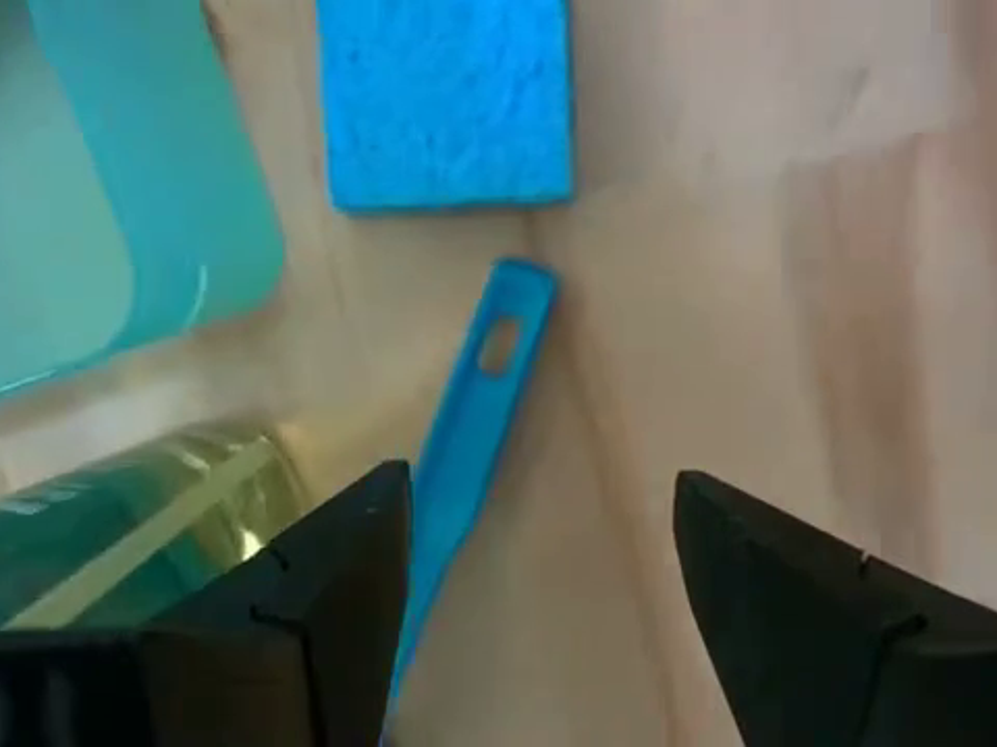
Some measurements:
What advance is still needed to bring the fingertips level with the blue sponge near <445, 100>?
I'd say 81 millimetres.

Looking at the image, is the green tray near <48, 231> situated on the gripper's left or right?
Going by the photo, left.

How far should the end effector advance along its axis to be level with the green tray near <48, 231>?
About 121 millimetres along the axis.

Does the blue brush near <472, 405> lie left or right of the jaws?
Should be left.

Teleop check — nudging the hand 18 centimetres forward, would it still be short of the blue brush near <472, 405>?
No.

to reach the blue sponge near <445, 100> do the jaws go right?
No.

